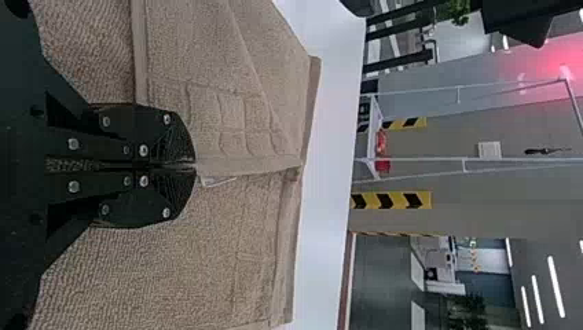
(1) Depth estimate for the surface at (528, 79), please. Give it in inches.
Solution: 84.0 inches
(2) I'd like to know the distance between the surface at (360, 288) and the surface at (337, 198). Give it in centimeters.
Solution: 303.3 centimeters
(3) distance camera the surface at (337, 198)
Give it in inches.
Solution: 18.9 inches
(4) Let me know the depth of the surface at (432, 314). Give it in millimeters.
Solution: 8484 millimeters
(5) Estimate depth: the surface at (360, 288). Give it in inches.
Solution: 124.6 inches
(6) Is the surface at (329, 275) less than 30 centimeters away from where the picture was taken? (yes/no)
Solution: no
